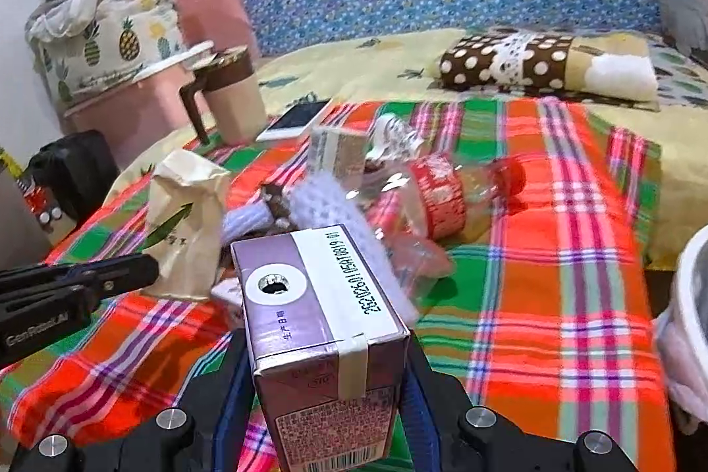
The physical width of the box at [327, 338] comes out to 3.6 cm.
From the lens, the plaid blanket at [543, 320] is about 20.9 cm away.
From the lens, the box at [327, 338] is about 8.9 cm away.
